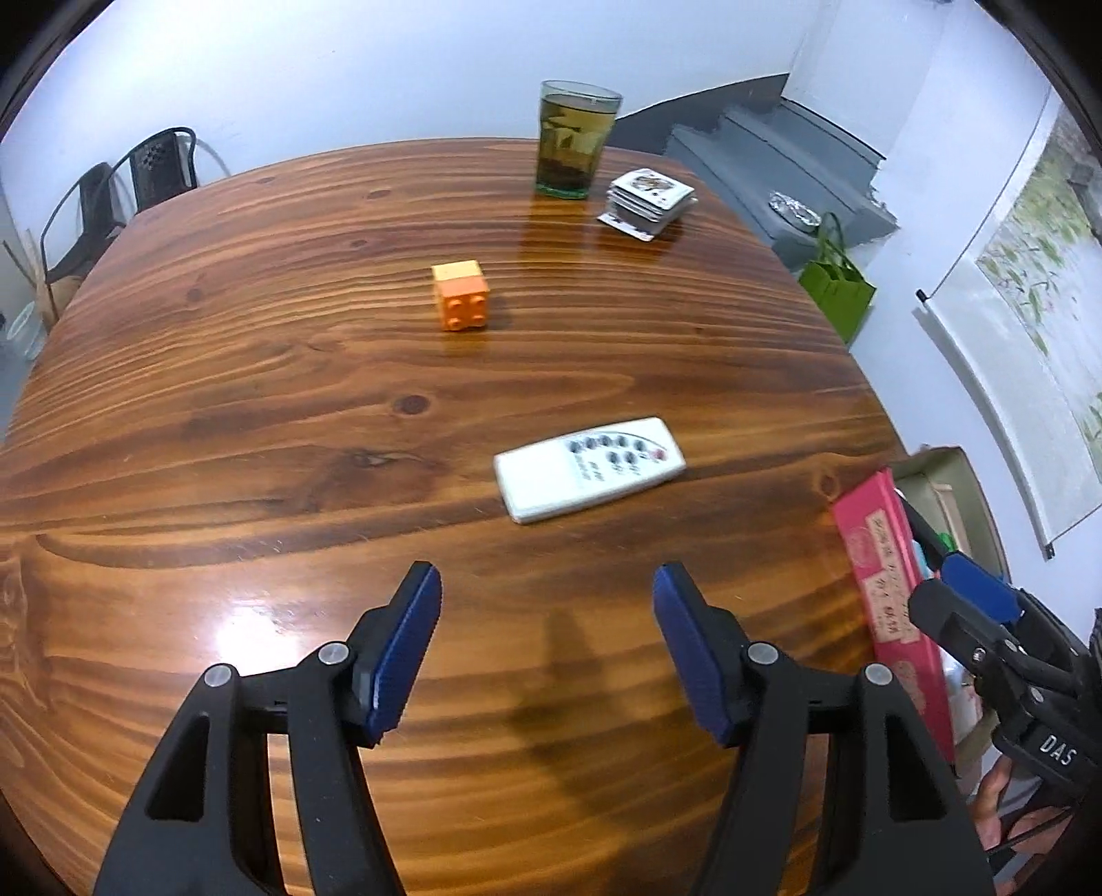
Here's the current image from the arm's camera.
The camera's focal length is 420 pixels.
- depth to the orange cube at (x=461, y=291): 10 in
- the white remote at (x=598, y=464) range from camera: 9 in
